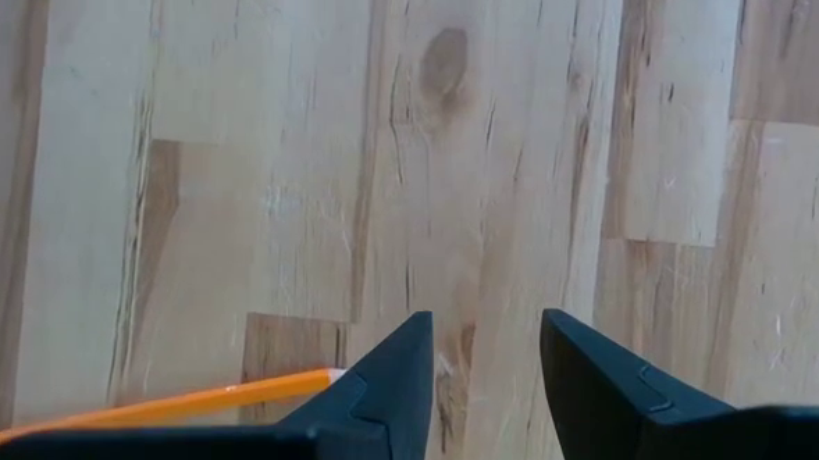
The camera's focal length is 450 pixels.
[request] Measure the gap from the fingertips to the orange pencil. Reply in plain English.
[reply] About 14cm from the orange pencil.
